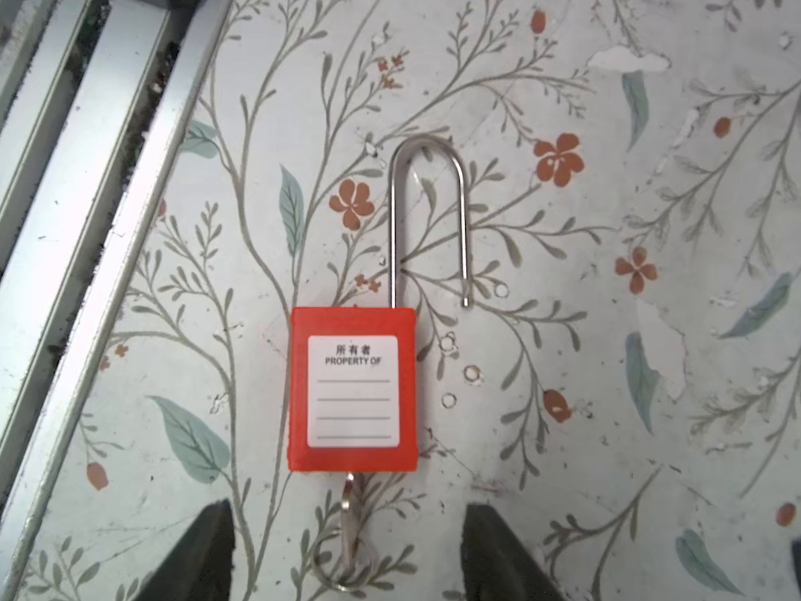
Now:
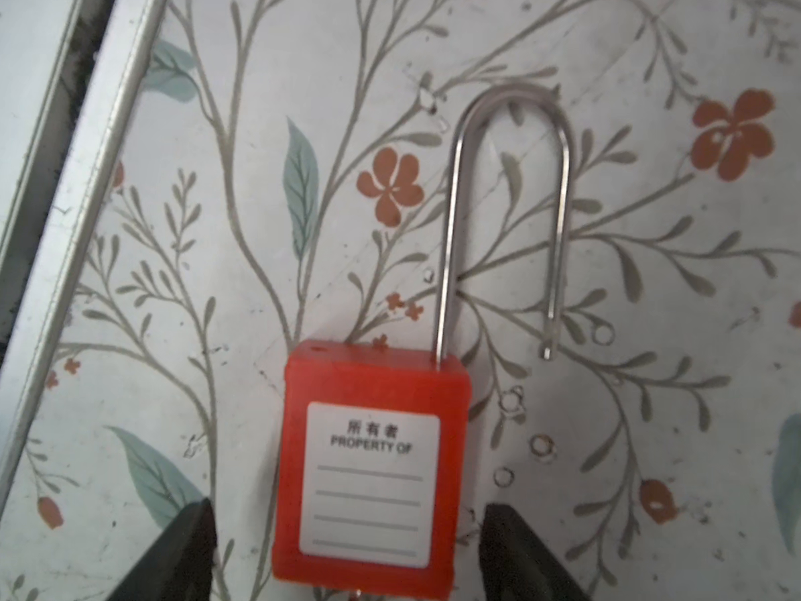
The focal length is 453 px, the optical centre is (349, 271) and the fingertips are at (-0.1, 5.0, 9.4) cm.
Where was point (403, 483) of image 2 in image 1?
[377, 385]
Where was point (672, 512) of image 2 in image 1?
[568, 412]
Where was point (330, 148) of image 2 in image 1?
[310, 182]
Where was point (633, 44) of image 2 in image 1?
[492, 111]
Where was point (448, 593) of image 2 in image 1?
[416, 472]
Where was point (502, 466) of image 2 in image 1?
[447, 392]
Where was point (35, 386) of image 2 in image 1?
[91, 369]
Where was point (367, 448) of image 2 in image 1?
[350, 363]
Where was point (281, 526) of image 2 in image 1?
[293, 429]
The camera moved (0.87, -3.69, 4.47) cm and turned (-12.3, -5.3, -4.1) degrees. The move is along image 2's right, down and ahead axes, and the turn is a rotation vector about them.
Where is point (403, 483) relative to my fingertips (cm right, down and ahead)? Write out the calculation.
Same point in image 1: (377, 385)
Lens distortion: small
Corrected for the turn = (377, 385) rotated by (12.3, 5.3, 4.1) degrees = (413, 289)
Shift in y = 289 - 483 = -194 px
Pixels from centre = 289 - 271 = 18 px
Depth = (focal length * move down - pixels from centre * move ahead) / shift = (453 * (-3.69) - 18 * 4.47) / (-194) = (-1671.57 - 80.46) / (-194) = -1752.03 / (-194) = 9.0 cm
Right of the camera ≈ 1.1 cm
Down from the camera ≈ 4.0 cm
From the fingertips = (right, down, depth) - fingertips = (1.1, 4.0, 9.0) - (-0.1, 5.0, 9.4) = (1.2, -1.0, -0.4) cm
Between the fingers? maybe
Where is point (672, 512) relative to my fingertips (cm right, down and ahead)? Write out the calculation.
Same point in image 1: (568, 412)
Lens distortion: small
Corrected for the turn = (568, 412) rotated by (12.3, 5.3, 4.1) degrees = (603, 331)
Shift in y = 331 - 512 = -181 px
Pixels from centre = 331 - 271 = 60 px
Depth = (focal length * move down - pixels from centre * move ahead) / shift = (453 * (-3.69) - 60 * 4.47) / (-181) = (-1671.57 - 268.2) / (-181) = -1939.77 / (-181) = 10.7 cm
Right of the camera ≈ 7.7 cm
Down from the camera ≈ 5.3 cm
From the fingertips = (right, down, depth) - fingertips = (7.7, 5.3, 10.7) - (-0.1, 5.0, 9.4) = (7.8, 0.3, 1.3) cm
Between the fingers? no
